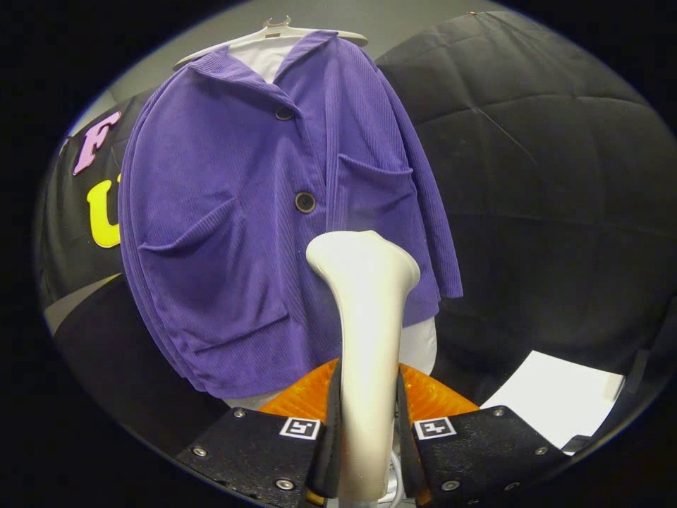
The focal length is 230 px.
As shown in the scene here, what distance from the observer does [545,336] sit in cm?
43.1

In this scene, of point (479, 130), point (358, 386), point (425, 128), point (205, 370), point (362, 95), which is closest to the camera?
point (358, 386)

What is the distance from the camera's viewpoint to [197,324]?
19.8 centimetres

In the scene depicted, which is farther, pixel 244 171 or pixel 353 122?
pixel 353 122

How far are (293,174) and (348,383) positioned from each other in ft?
0.69

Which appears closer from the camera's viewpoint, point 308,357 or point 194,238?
point 194,238

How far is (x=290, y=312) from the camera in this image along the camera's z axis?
0.22 m

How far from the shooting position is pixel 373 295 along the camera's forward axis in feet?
0.44

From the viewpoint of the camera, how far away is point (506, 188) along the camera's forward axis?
0.47 metres

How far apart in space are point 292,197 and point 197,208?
0.334 feet

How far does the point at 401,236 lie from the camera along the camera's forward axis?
267 millimetres

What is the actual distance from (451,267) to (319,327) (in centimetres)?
20.2

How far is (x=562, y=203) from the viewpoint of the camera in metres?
0.34

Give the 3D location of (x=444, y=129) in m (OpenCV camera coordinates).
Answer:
(0.318, -0.463, 0.578)

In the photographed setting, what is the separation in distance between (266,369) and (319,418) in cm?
17.5

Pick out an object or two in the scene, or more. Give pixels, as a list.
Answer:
- white hanger (278,32)

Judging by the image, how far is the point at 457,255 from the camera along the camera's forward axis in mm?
695

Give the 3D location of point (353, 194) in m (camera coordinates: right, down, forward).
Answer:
(0.015, -0.071, 0.234)
